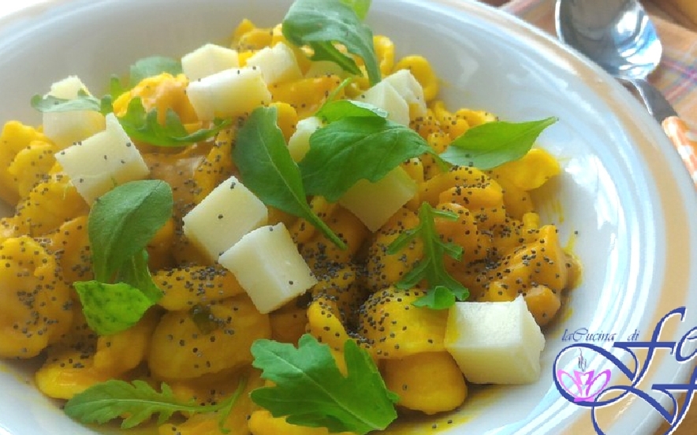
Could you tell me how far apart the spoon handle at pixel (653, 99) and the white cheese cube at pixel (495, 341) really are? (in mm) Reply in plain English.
The real-world distance between the spoon handle at pixel (653, 99) and the white cheese cube at pixel (495, 341) is approximately 123 mm.
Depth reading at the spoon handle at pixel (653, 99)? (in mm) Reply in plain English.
The photo places the spoon handle at pixel (653, 99) at a depth of 298 mm.
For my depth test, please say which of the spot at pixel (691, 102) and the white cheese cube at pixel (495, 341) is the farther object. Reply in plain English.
Comparing how far the spot at pixel (691, 102) and the white cheese cube at pixel (495, 341) are from the camera, the farther is the spot at pixel (691, 102).
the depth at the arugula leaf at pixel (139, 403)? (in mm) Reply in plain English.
Looking through the camera, the arugula leaf at pixel (139, 403) is about 207 mm away.
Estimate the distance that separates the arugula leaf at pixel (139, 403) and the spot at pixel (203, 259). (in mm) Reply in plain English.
A string stretched from the arugula leaf at pixel (139, 403) to the spot at pixel (203, 259) would measure 38 mm.
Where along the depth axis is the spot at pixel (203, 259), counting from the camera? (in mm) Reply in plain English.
The estimated depth of the spot at pixel (203, 259) from the camera is 231 mm.
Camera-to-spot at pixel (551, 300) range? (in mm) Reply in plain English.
In camera coordinates, the spot at pixel (551, 300) has a depth of 222 mm.
